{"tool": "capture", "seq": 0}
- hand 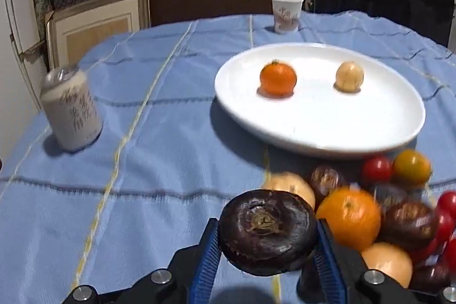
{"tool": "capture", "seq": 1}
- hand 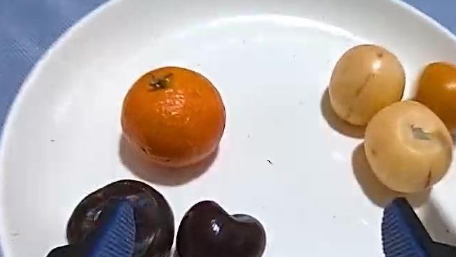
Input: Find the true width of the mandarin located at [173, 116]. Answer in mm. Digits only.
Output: 45
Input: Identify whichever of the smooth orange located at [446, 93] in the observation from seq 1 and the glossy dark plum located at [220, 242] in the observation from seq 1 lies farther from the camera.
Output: smooth orange
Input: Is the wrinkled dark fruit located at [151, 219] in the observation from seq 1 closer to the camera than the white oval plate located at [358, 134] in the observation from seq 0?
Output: yes
